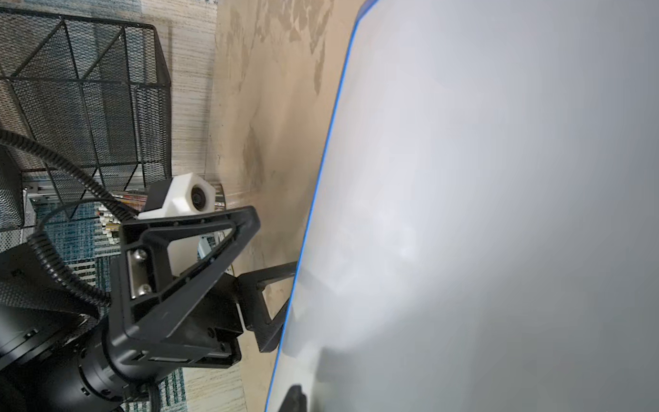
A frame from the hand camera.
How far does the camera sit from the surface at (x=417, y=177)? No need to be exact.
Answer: about 7 cm
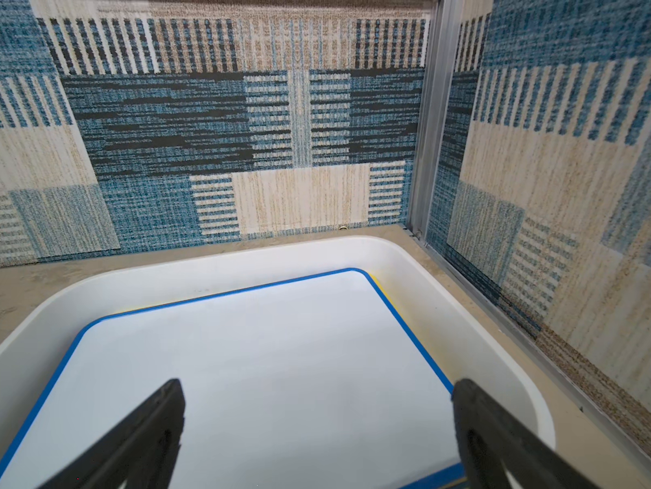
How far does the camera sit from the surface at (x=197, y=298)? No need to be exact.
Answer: about 31 cm
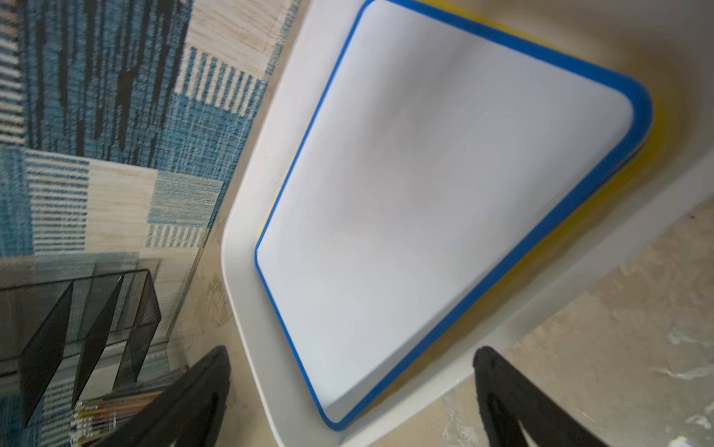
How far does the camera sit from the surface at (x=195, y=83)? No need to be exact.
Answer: about 38 cm
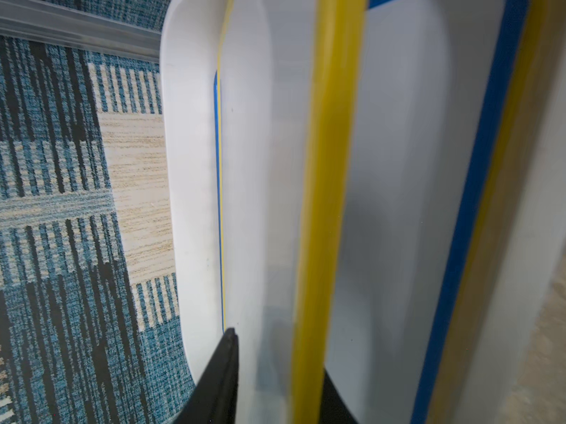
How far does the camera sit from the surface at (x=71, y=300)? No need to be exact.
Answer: about 31 cm
